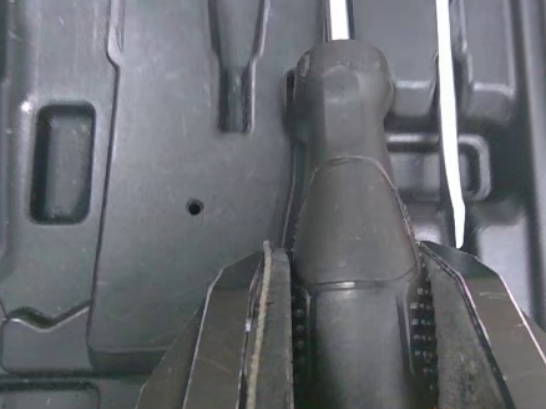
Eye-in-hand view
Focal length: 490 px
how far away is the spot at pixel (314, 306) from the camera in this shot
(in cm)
About 7.6 centimeters.
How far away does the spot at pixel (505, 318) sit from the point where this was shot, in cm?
About 6.3 centimeters.
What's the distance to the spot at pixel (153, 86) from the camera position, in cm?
About 11.7 centimeters.
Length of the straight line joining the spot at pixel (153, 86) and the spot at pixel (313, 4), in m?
About 0.044 meters.
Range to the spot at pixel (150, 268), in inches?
About 4.3 inches.
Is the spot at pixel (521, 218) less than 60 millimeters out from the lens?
Nope.
